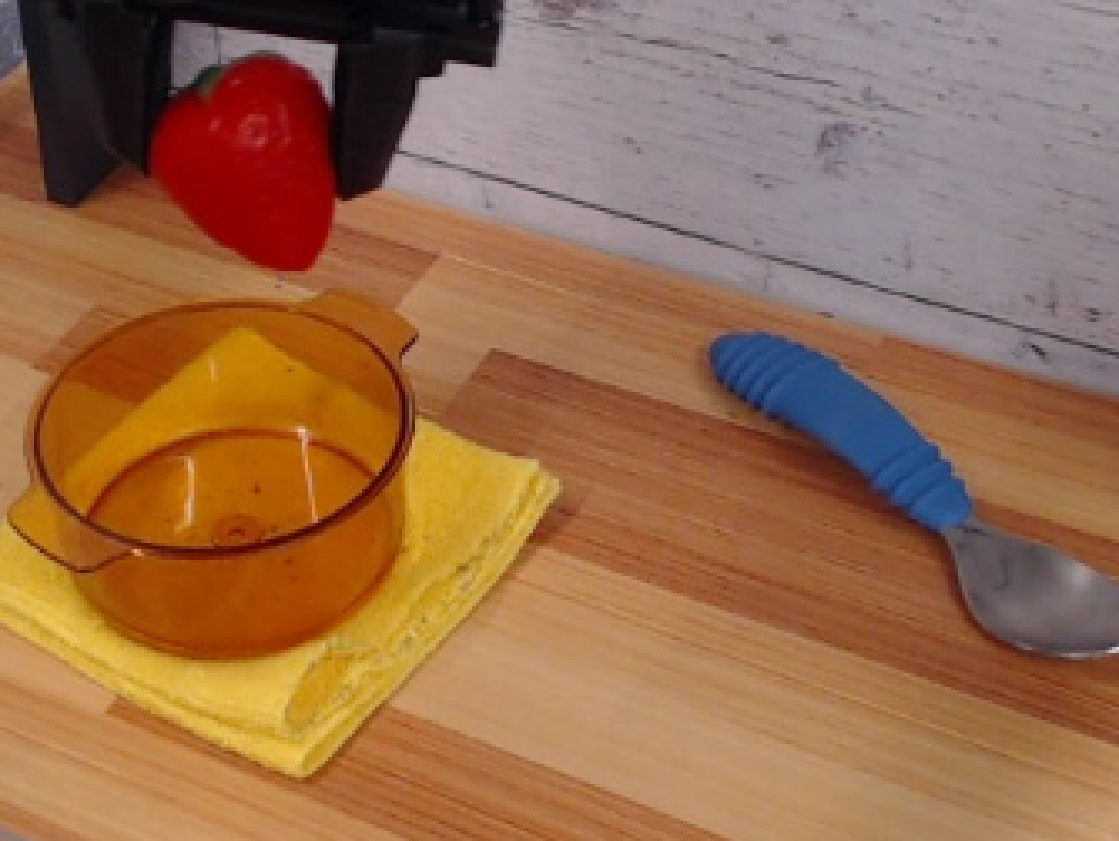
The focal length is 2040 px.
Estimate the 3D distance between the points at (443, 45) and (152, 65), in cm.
6.2
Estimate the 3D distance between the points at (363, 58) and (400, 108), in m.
0.015
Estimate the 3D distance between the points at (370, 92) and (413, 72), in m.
0.011
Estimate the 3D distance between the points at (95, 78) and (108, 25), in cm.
1.6
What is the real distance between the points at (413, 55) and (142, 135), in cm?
6.6
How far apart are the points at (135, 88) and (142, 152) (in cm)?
2.0
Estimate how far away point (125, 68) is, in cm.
42.2
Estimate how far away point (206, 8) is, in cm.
41.9
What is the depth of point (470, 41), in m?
0.420
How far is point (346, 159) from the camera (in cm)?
44.0
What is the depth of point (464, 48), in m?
0.422
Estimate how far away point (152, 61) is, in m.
0.429
